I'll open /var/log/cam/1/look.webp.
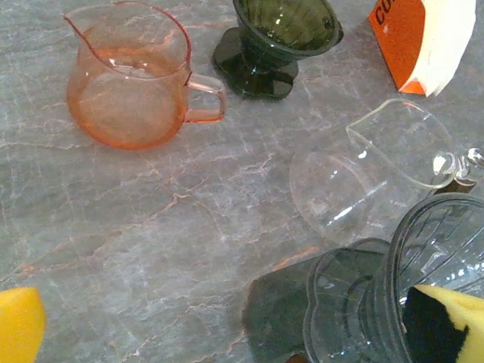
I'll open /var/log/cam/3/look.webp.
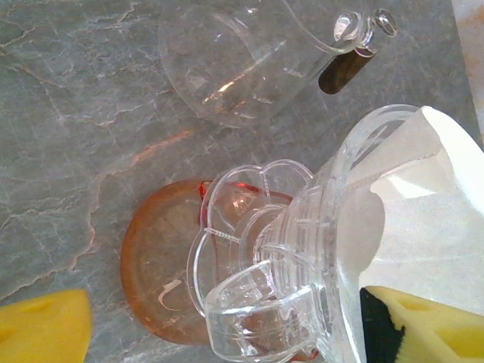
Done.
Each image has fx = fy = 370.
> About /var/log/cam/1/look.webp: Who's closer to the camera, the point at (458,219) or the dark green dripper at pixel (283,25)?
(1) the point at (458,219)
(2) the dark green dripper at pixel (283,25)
(1) the point at (458,219)
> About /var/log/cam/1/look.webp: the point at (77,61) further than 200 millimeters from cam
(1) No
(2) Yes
(2) Yes
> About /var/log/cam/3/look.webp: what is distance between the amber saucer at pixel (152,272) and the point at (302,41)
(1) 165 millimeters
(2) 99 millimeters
(1) 165 millimeters
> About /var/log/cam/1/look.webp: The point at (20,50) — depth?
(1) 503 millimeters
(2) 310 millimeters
(2) 310 millimeters
